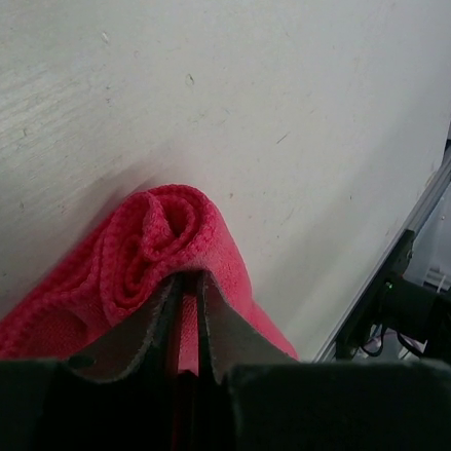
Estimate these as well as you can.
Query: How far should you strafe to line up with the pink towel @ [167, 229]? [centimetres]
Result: 0.7 centimetres left
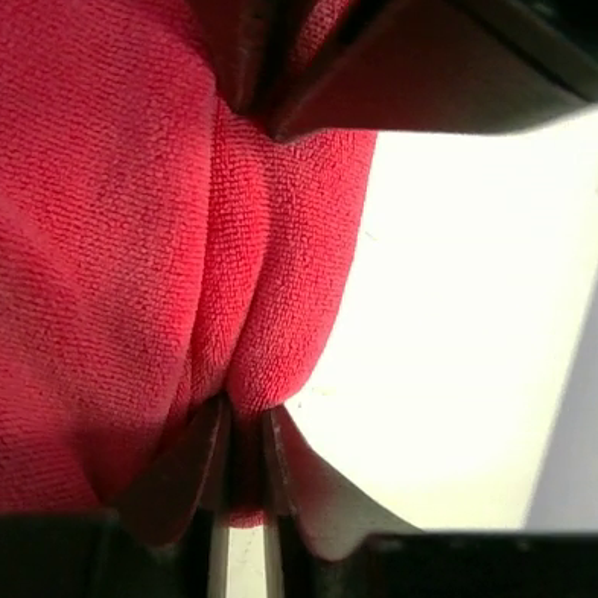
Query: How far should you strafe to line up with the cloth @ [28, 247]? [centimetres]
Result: 3.7 centimetres left
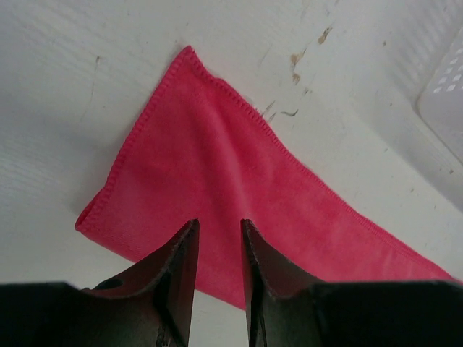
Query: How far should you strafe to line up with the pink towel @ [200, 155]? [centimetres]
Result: 1.8 centimetres left
